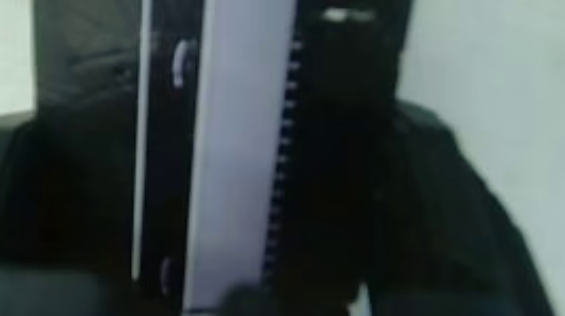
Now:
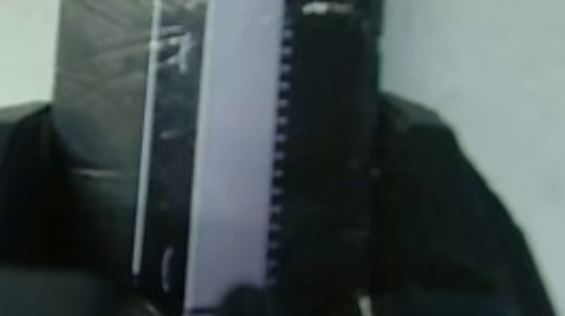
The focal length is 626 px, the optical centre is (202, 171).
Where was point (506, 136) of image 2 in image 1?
[521, 7]
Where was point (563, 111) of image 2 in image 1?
out of view
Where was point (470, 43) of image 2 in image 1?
out of view
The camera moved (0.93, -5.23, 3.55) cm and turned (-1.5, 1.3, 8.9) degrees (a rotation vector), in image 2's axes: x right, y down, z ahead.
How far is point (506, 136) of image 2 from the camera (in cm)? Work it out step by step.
In image 1: (521, 7)
Lens distortion: small
With the camera's turn undone = (521, 7) rotated by (1.5, -1.3, -8.9) degrees = (476, -55)
Disparity in y = -55 − 136 = -191 px
Pixels from centre = -55 − 171 = -226 px
Depth = (focal length × move down − pixels from centre × move ahead) / disparity = (626 × (-5.23) − (-226) × 3.55) / (-191) = (-3273.98 − (-802.3)) / (-191) = -2471.68 / (-191) = 12.9 cm
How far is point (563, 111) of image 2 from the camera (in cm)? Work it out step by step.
In image 1: out of view, so can't triangulate
Depth ≈ 13.3 cm
